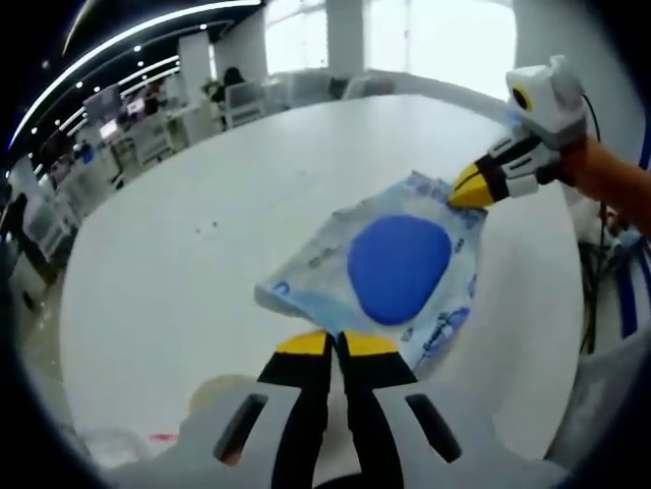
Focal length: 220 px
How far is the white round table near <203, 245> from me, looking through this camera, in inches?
11.3 in.
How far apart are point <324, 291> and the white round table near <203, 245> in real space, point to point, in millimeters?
247 mm.
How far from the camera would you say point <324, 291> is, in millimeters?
136 mm.
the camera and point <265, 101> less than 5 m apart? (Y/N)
Y.
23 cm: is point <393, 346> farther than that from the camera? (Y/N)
N.
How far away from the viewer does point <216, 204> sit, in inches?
14.1 in.
